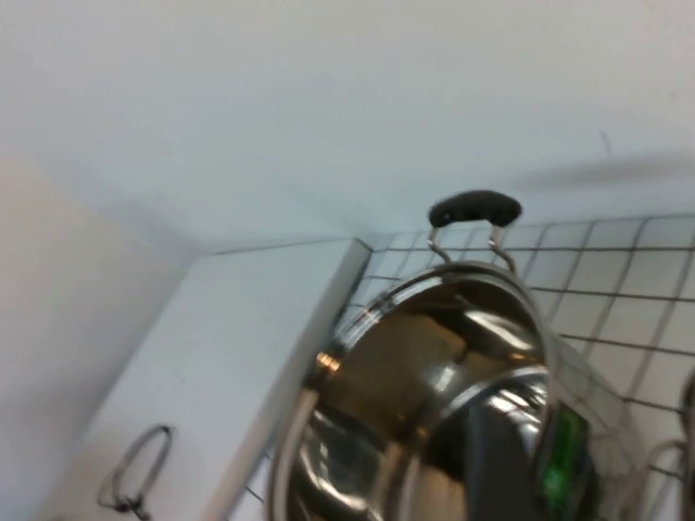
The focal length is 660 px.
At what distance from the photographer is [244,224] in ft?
3.43

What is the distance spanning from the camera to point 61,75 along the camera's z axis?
856 mm

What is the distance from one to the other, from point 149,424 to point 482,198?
0.82m

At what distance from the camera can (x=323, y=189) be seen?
0.81 meters

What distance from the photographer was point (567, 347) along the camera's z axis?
1.285 ft

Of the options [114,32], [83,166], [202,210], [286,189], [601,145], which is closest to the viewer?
[601,145]

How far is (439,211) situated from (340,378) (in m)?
0.16

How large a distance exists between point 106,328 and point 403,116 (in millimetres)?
1020

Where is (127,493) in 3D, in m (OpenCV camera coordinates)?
(-0.328, 0.330, 1.001)

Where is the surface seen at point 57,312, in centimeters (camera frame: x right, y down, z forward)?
(-58.1, 7.5, 133.9)

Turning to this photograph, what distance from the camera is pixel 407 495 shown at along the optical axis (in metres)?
0.53

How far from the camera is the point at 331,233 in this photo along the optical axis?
0.94m

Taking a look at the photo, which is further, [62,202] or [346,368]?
[62,202]

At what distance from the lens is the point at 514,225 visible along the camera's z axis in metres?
0.67

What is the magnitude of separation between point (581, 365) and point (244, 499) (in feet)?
1.54

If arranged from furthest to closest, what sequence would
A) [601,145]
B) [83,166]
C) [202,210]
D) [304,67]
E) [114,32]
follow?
[83,166], [202,210], [114,32], [304,67], [601,145]

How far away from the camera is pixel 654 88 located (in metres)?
0.43

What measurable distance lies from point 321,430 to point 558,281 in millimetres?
243

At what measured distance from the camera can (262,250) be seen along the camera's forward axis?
1.16m

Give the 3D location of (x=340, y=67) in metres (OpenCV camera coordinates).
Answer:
(-0.004, -0.177, 0.564)

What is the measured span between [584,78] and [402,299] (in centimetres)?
19.9

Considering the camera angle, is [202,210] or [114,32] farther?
[202,210]

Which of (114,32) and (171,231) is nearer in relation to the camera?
(114,32)
